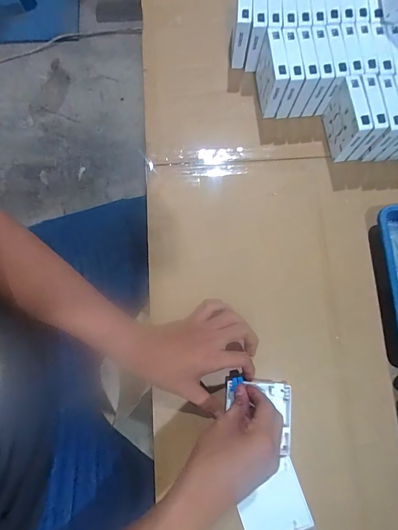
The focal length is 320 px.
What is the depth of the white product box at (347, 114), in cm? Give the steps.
Edge pixels: (358, 76), (335, 162)
Actual span ≈ 13.4 cm
Apparent span = √((358 − 335)² + (162 − 76)²) = 89 px
Depth = focal length × actual span ÷ apparent span = 320 × 13.4 ÷ 89 = 48.2 cm
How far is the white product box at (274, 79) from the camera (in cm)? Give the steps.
Edge pixels: (271, 28), (271, 118)
Actual span ≈ 13.9 cm
Apparent span = 118 − 28 = 90 px
Depth = focal length × actual span ÷ apparent span = 320 × 13.9 ÷ 90 = 49.4 cm
